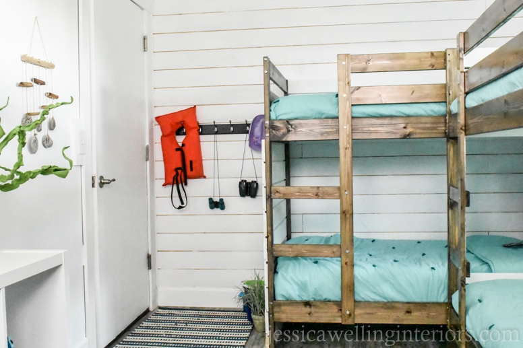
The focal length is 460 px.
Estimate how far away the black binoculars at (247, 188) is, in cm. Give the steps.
Opposite edges: (238, 188), (258, 188)
Actual span ~ 14.4 cm
Span in the image = 258 - 238 = 20 px
Distance from the camera = focal length * actual span / span in the image = 460 * 14.4 / 20 = 331.2 cm
